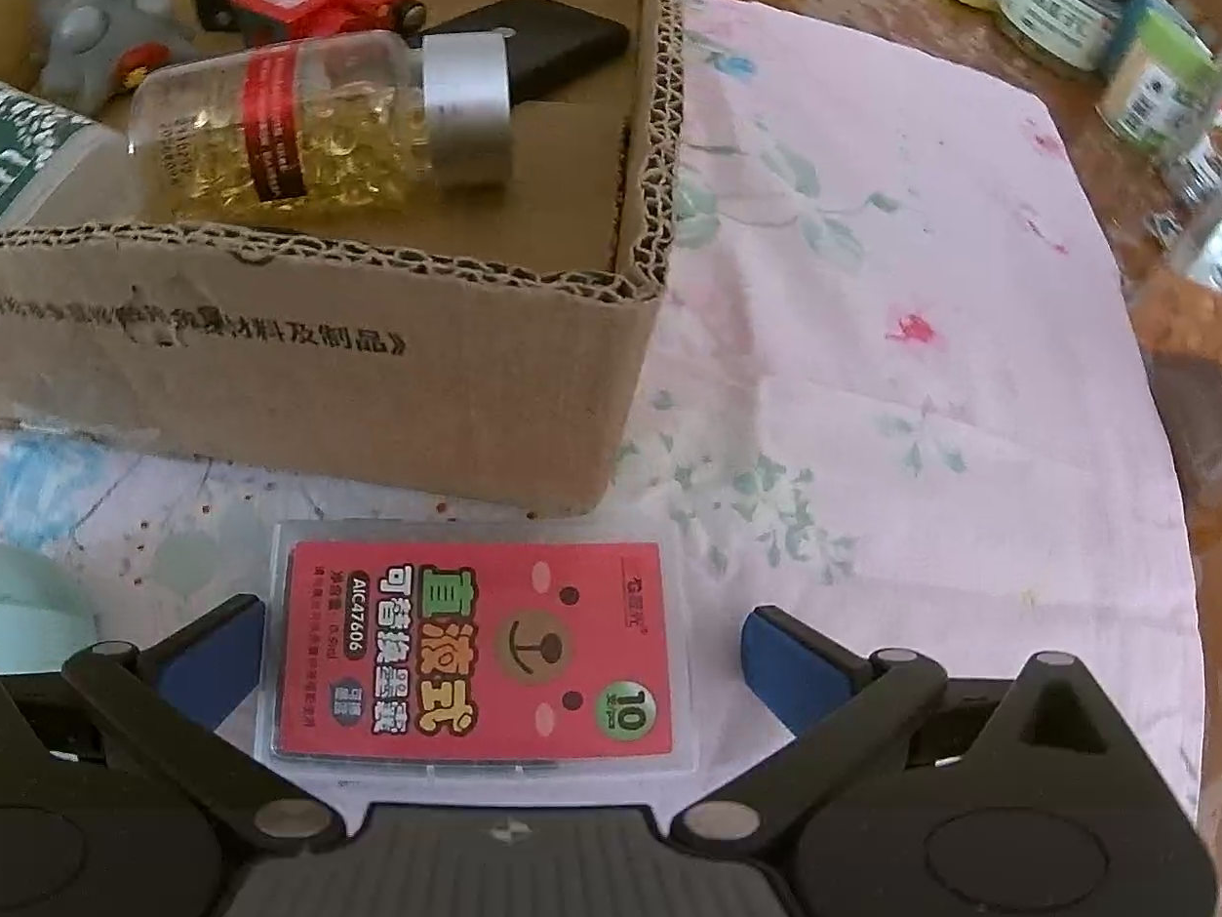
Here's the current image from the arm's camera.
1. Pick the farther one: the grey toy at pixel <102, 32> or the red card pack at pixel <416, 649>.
The grey toy
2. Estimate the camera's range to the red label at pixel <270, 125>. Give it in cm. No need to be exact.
14 cm
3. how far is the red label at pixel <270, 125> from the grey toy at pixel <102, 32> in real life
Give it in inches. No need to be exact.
4 in
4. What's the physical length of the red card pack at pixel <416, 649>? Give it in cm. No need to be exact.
8 cm
